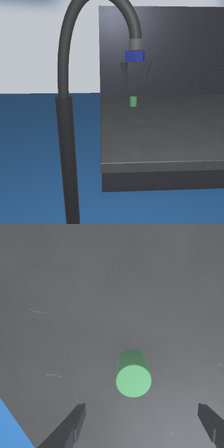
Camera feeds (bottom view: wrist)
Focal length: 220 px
To point right at the cylinder at (132,374), I need to shift 6 mm to the left and 5 mm up.
Measured along the approach axis, the fingertips are short of the cylinder at (132,374) by 48 mm.
